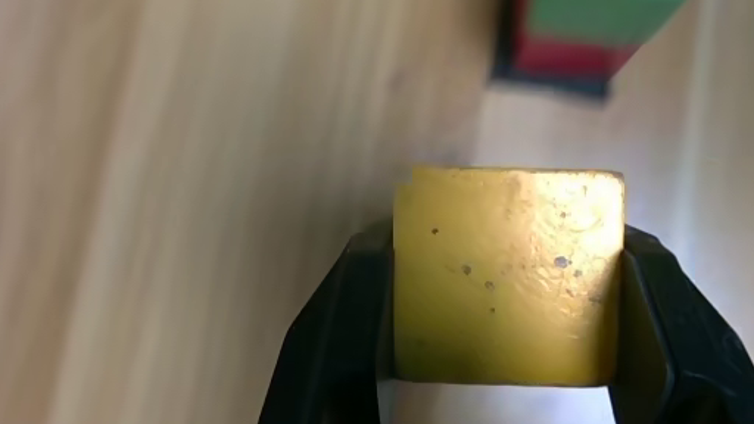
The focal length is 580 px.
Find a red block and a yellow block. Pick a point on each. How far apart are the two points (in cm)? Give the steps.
Red block: pixel (539, 55), depth ≈ 20.8 cm
Yellow block: pixel (507, 253), depth ≈ 10.0 cm
Gap in the image plane ≈ 6.7 cm
Depth gap = 20.8 - 10.0 = 10.8 cm
Distance = sqrt(gap in the image plane^2 + depth gap^2) = sqrt(6.7^2 + 10.8^2) = 12.7 cm
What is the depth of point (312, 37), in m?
0.223
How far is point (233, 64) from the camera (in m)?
0.221
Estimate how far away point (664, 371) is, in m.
0.079
